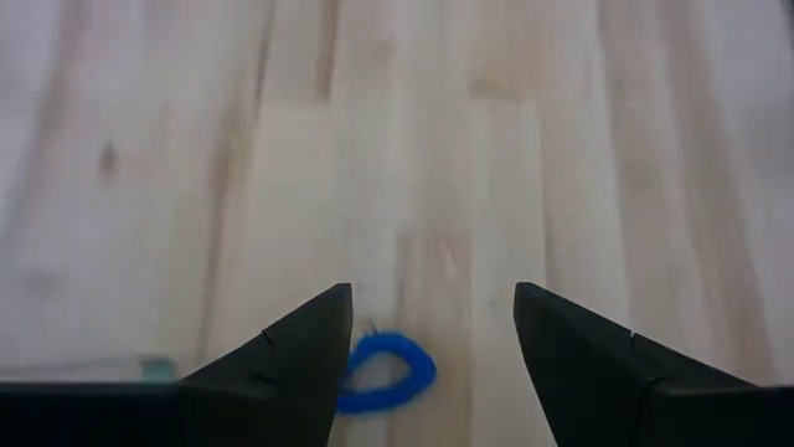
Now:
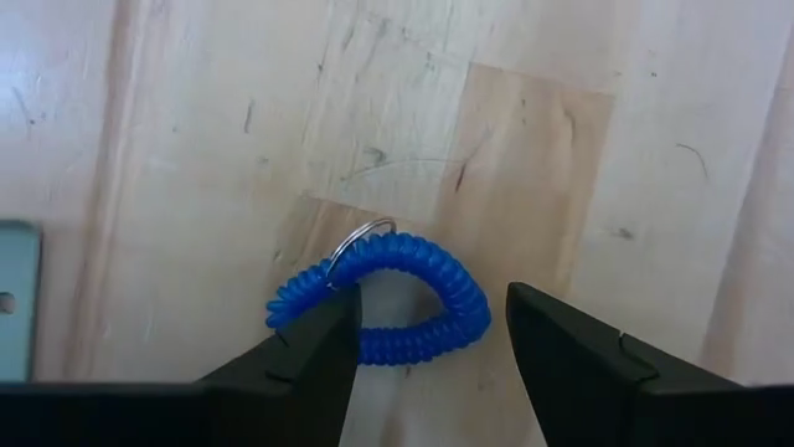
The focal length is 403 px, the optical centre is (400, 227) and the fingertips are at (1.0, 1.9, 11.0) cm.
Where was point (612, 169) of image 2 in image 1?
[478, 272]
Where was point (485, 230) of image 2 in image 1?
[422, 314]
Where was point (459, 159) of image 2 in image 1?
[400, 280]
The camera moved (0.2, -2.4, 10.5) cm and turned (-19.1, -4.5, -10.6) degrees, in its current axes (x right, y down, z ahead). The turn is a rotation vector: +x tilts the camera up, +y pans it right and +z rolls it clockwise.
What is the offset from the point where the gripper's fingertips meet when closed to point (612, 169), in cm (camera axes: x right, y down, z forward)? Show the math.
Same point in image 1: (478, 272)
Lens distortion: small
Corrected for the turn = (478, 272) rotated by (19.1, 4.5, 10.6) degrees = (515, 154)
Disparity in x = 515 - 612 = -97 px
Pixels from centre = 515 - 400 = 115 px
Depth = (focal length × move right - pixels from centre × move ahead) / disparity = (403 × 0.2 - 115 × 10.5) / (-97) = (80.6 - 1207.5) / (-97) = -1126.9 / (-97) = 11.6 cm
Right of the camera = (x - centre x) × depth / focal length = (612 - 400) × 11.6 / 403 = 6.1 cm
Down from the camera = (y - centre y) × depth / focal length = (169 - 227) × 11.6 / 403 = -1.7 cm
From the fingertips = (right, down, depth) - fingertips = (6.1, -1.7, 11.6) - (1.0, 1.9, 11.0) = (5.1, -3.6, 0.6) cm
Between the fingers? no
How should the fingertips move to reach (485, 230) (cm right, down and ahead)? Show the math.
Same point in image 1: (422, 314)
Lens distortion: small
Corrected for the turn = (422, 314) rotated by (19.1, 4.5, 10.6) degrees = (450, 184)
Disparity in y = 184 - 230 = -46 px
Pixels from centre = 184 - 227 = -43 px
Depth = (focal length × move down - pixels from centre × move ahead) / disparity = (403 × (-2.4) - (-43) × 10.5) / (-46) = (-967.2 - (-451.5)) / (-46) = -515.7 / (-46) = 11.2 cm
Right of the camera = (x - centre x) × depth / focal length = (485 - 400) × 11.2 / 403 = 2.4 cm
Down from the camera = (y - centre y) × depth / focal length = (230 - 227) × 11.2 / 403 = 0.1 cm
From the fingertips = (right, down, depth) - fingertips = (2.4, 0.1, 11.2) - (1.0, 1.9, 11.0) = (1.4, -1.8, 0.2) cm
Between the fingers? maybe
